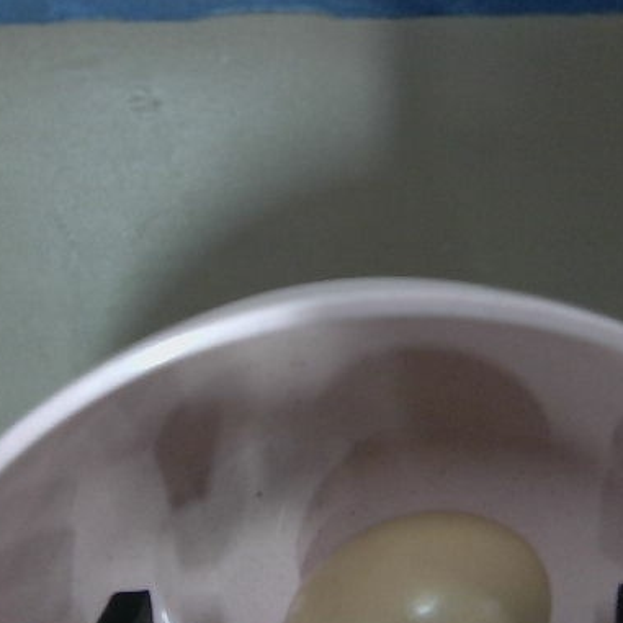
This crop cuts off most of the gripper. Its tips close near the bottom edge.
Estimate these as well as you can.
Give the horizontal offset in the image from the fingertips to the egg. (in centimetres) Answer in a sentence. That's 0.6 centimeters right.
